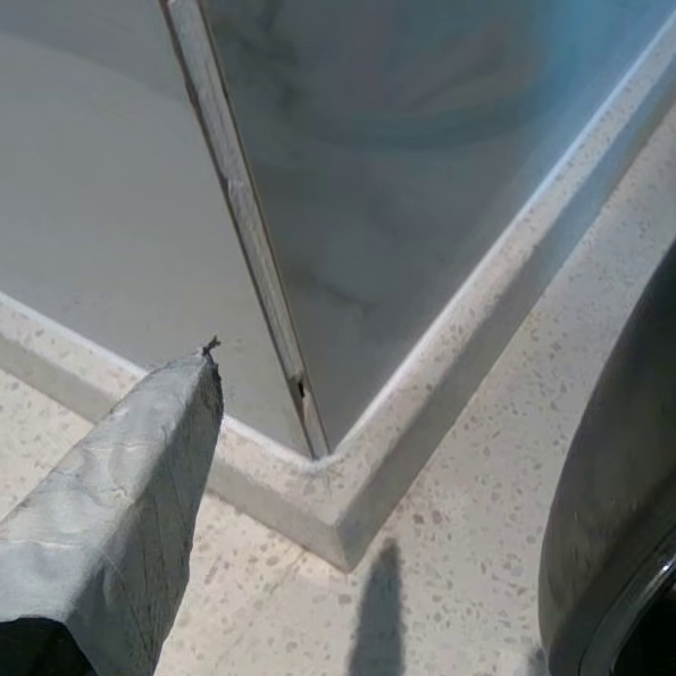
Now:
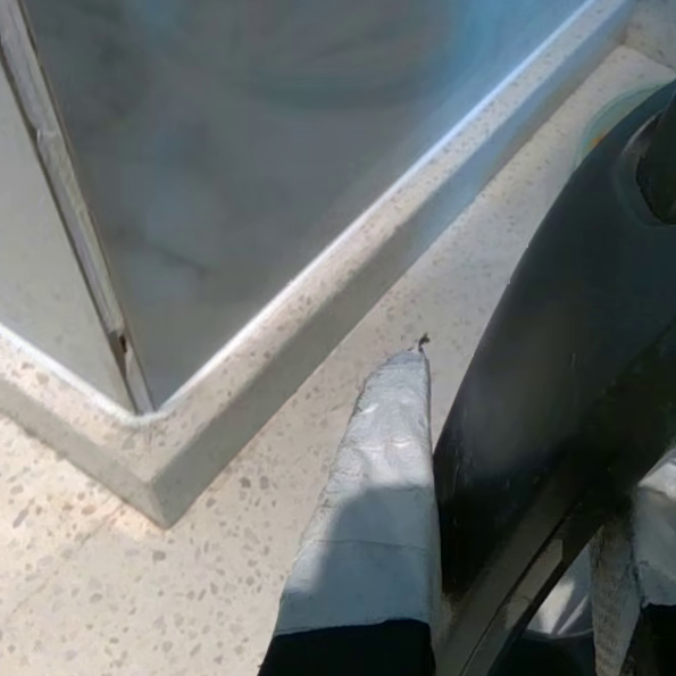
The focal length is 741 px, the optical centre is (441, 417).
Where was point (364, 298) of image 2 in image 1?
[508, 322]
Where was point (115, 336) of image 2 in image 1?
[294, 382]
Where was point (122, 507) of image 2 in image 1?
[303, 554]
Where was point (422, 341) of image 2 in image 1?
[569, 358]
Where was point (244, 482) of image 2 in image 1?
[417, 518]
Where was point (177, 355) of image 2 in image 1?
[347, 395]
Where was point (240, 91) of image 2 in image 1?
[393, 125]
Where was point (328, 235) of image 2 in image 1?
[470, 263]
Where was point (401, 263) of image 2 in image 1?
[539, 283]
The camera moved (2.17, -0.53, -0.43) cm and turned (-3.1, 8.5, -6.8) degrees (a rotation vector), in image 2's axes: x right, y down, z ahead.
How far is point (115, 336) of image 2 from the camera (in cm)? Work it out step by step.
Same point in image 1: (294, 382)
Lens distortion: small
With the camera's turn undone = (294, 382) rotated by (3.1, -8.5, 6.8) degrees = (183, 315)
Parallax in x = 183 - 115 = 68 px
Pixels from centre = 183 - 441 = -258 px
Depth = (focal length * move right - pixels from centre * move ahead) / parallax = (741 * 2.17 - (-258) * (-0.43)) / 68 = (1607.97 - 110.94) / 68 = 1497.03 / 68 = 22.0 cm
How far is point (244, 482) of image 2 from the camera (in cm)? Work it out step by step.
Same point in image 1: (417, 518)
Lens distortion: small
With the camera's turn undone = (417, 518) rotated by (3.1, -8.5, 6.8) degrees = (297, 469)
Parallax in x = 297 - 244 = 53 px
Pixels from centre = 297 - 441 = -144 px
Depth = (focal length * move right - pixels from centre * move ahead) / parallax = (741 * 2.17 - (-144) * (-0.43)) / 53 = (1607.97 - 61.92) / 53 = 1546.05 / 53 = 29.2 cm
